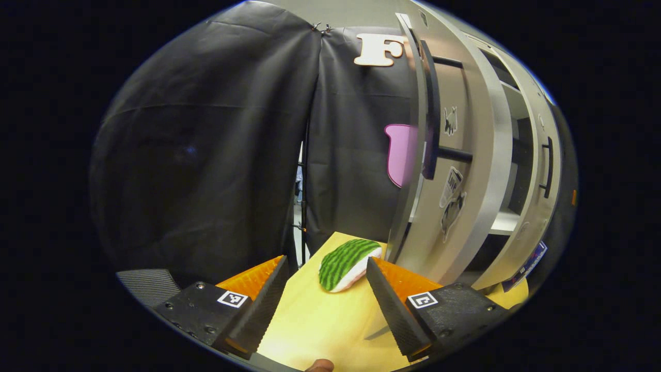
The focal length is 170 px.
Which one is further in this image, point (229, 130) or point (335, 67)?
point (335, 67)

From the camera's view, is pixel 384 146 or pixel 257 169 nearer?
pixel 257 169

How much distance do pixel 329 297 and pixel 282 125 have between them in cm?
65.3

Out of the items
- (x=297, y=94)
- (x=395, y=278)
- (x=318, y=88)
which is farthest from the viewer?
(x=318, y=88)

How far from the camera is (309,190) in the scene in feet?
2.378

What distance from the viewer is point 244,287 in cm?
7.8

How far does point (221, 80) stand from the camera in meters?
0.298

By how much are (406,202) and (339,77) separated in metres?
0.700

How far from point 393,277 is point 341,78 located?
836mm

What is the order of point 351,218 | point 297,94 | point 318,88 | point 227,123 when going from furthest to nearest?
1. point 351,218
2. point 318,88
3. point 297,94
4. point 227,123

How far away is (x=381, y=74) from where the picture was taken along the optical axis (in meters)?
0.532

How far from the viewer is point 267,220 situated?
0.569 meters

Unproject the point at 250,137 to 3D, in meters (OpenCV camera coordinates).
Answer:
(-0.237, -0.173, 0.429)

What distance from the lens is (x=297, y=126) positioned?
1.919 feet

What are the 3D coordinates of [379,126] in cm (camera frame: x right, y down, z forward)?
(20.2, -28.7, 61.3)

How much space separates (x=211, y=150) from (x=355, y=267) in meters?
0.548

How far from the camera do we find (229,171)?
39.8 cm

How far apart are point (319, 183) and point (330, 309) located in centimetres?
55.3

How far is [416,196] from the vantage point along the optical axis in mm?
301

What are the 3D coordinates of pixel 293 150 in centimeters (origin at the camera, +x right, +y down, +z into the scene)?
(-13.8, -16.6, 60.3)

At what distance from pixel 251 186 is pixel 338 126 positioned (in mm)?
454

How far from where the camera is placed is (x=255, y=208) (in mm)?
505

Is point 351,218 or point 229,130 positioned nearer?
point 229,130
